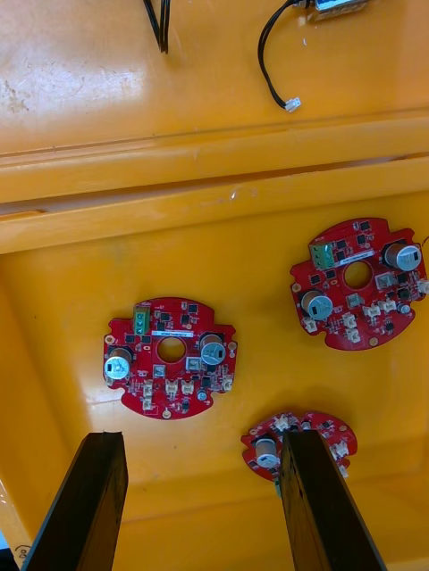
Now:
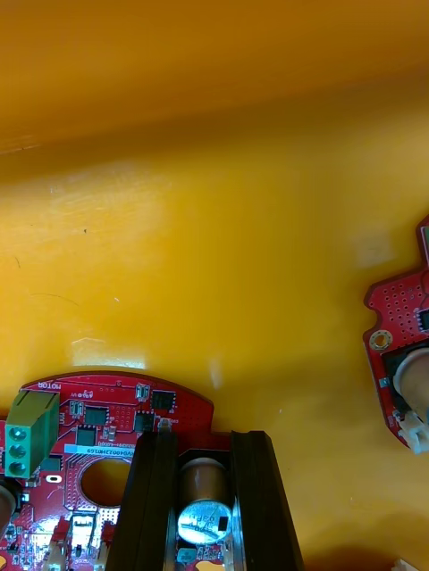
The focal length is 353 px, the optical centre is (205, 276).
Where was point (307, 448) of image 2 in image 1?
[270, 342]
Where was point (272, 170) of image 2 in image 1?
[255, 223]
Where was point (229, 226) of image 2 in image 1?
[240, 242]
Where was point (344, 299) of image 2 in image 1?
[283, 272]
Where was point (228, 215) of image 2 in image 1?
[239, 238]
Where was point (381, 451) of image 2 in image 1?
[303, 346]
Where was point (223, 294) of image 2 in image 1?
[236, 268]
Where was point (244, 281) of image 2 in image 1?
[244, 263]
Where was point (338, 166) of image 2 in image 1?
[278, 222]
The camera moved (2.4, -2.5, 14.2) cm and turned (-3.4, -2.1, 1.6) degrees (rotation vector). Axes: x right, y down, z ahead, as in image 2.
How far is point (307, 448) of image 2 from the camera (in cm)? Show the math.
In image 1: (270, 342)
Lens distortion: small
Without the rotation = (270, 342) rotated by (3.4, 2.1, -1.6) degrees = (284, 319)
Disparity in y = 319 − 448 = -129 px
Pixels from centre = 319 − 276 = 43 px
Depth = (focal length × move down − pixels from centre × move ahead) ÷ disparity = (353 × (-2.5) − 43 × 14.2) ÷ (-129) = (-882.5 − 610.6) ÷ (-129) = -1493.1 ÷ (-129) = 11.6 cm
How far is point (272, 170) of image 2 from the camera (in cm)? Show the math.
In image 1: (255, 223)
Lens distortion: small
Without the rotation = (255, 223) rotated by (3.4, 2.1, -1.6) degrees = (267, 199)
Disparity in y = 199 − 170 = 29 px
Pixels from centre = 199 − 276 = -77 px
Depth = (focal length × move down − pixels from centre × move ahead) ÷ disparity = (353 × (-2.5) − (-77) × 14.2) ÷ 29 = (-882.5 − (-1093.4)) ÷ 29 = 210.9 ÷ 29 = 7.3 cm
